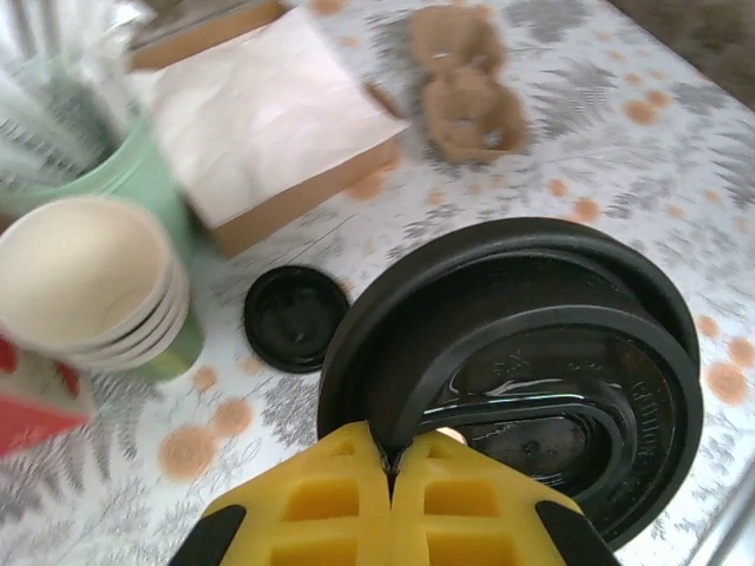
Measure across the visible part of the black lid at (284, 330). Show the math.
Physical size ≈ 8.7 cm
Opposite edges: (269, 363), (312, 269)
Size in pixels = √((312 - 269)² + (363 - 269)²) = 103 px
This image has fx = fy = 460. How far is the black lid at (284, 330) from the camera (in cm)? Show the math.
Depth = focal length × physical size / size in pixels = 460 × 8.7 / 103 = 38.9 cm
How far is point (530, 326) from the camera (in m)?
0.080
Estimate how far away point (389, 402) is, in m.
0.082
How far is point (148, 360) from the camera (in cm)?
27.5
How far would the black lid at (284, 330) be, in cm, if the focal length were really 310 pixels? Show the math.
Depth = focal length × physical size / size in pixels = 310 × 8.7 / 103 = 26.2 cm
